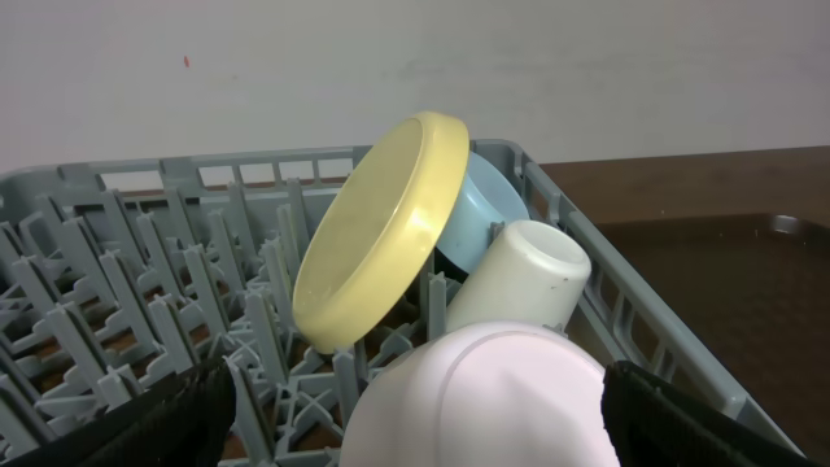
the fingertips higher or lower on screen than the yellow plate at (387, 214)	lower
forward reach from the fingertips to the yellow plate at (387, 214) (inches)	6
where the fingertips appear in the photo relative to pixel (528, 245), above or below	below
